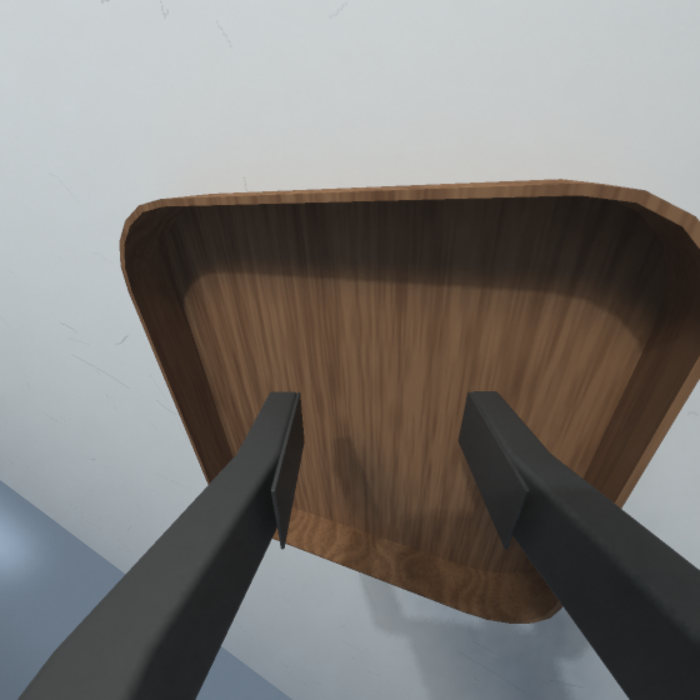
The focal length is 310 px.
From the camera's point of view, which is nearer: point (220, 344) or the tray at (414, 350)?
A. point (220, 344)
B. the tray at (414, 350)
B
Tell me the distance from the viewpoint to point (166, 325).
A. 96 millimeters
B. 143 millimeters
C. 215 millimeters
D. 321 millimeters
B
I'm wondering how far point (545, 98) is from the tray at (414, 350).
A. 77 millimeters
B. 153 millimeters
A
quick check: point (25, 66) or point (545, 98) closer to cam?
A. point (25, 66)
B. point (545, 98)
B
